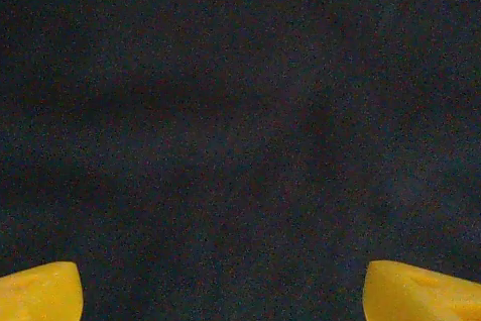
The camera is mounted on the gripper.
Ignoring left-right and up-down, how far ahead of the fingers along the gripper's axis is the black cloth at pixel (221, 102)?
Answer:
Roughly 4.7cm ahead of the tips.
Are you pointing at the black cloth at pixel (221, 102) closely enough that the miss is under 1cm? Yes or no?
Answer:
no
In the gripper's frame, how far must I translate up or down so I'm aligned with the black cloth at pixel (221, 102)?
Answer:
It's 2.7cm up.
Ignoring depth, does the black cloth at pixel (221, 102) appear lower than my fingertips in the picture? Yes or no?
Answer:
No.
